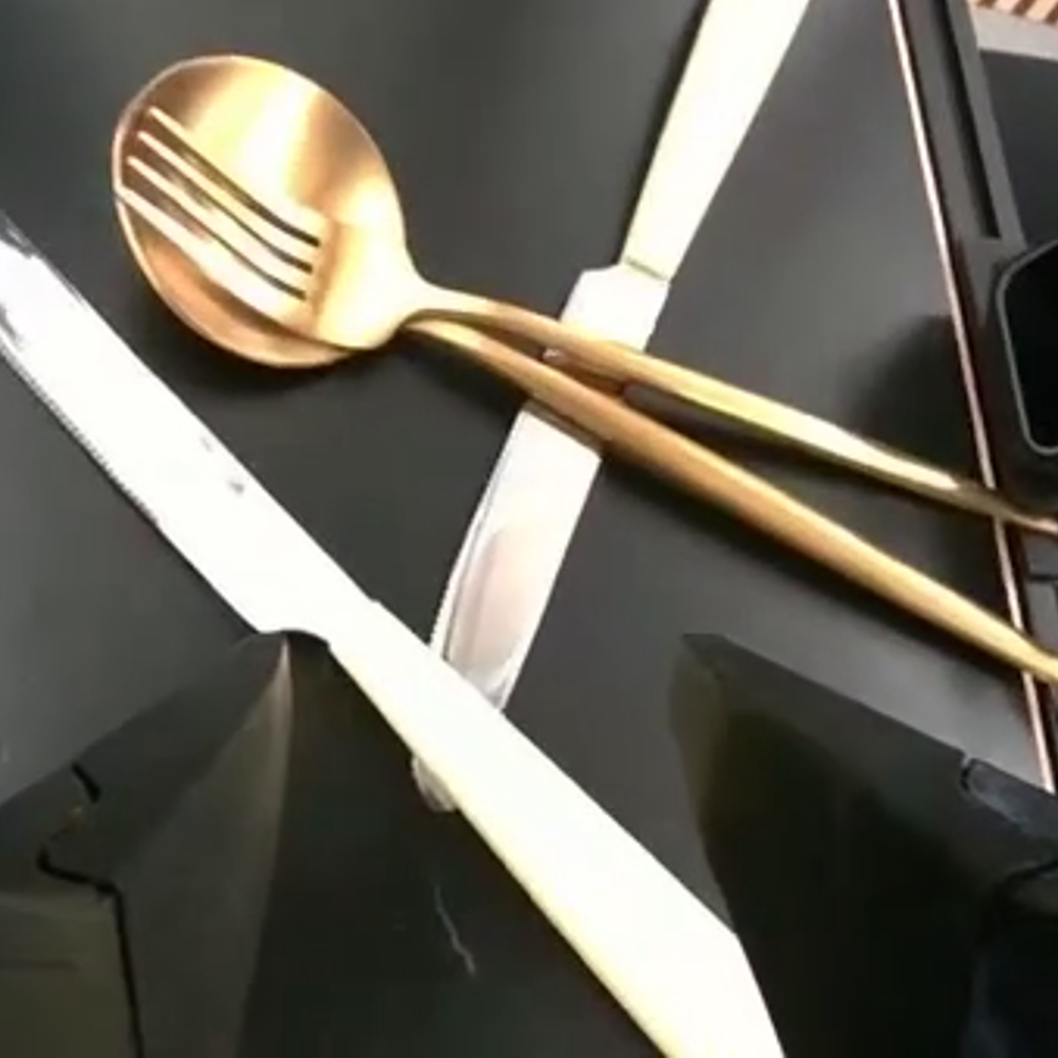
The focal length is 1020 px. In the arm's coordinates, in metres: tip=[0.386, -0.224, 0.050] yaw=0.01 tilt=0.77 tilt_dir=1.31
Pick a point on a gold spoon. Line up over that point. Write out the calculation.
Gold spoon: at (260, 166)
Going straight down, the gripper lands at: (386, 742)
Gap right in the picture ≈ -0.025 m
Gap up in the picture ≈ 0.087 m
Picture right, in the arm's axes = (cos(yaw), sin(yaw)) = (cos(0.01), sin(0.01)) = (1.000, 0.010)
Picture up, in the arm's axes = (-sin(yaw), cos(yaw)) = (-0.010, 1.000)
Move = gap right × picture right + gap up × picture up = -0.025 × (1.000, 0.010) + 0.087 × (-0.010, 1.000) = (-0.026, 0.087) m
Target = tip + move = (0.386, -0.224) + (-0.026, 0.087) = (0.360, -0.137) m
Length of the move = √((-0.026)² + 0.087²) = 0.091 m
Lined up to begin with (within 0.02 m)? 0.091 ≥ 0.02, so no
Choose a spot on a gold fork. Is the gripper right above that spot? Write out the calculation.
Gold fork: at (291, 248)
Going straight down, the gripper lands at: (386, 742)
Gap right in the picture ≈ -0.019 m
Gap up in the picture ≈ 0.075 m
Picture right, in the arm's axes = (cos(yaw), sin(yaw)) = (cos(0.01), sin(0.01)) = (1.000, 0.010)
Picture up, in the arm's axes = (-sin(yaw), cos(yaw)) = (-0.010, 1.000)
Move = gap right × picture right + gap up × picture up = -0.019 × (1.000, 0.010) + 0.075 × (-0.010, 1.000) = (-0.020, 0.075) m
Target = tip + move = (0.386, -0.224) + (-0.020, 0.075) = (0.366, -0.149) m
Length of the move = √((-0.020)² + 0.075²) = 0.078 m
Lined up (within 0.02 m)? 0.078 ≥ 0.02, so no
